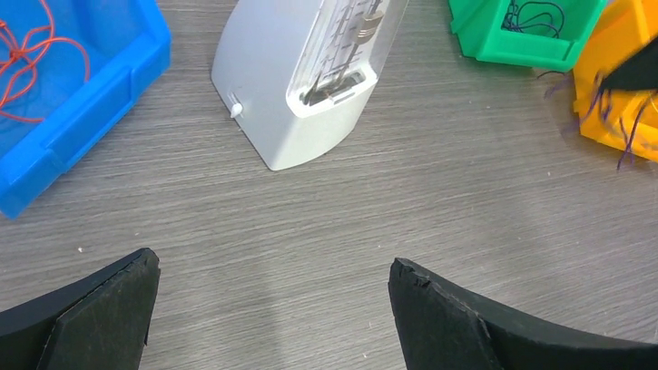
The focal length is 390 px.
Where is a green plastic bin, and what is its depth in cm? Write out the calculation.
Position in the image: (494, 44)
Endpoints: (456, 35), (589, 35)
Span in the image = 589 − 456 = 133 px
Actual span ≈ 12.8 cm
Depth = focal length × actual span / span in the image = 390 × 12.8 / 133 = 37.5 cm
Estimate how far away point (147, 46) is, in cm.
25.2
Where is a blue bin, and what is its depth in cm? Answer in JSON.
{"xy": [17, 150], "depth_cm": 21.2}
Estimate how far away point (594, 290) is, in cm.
36.1
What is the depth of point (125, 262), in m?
0.130
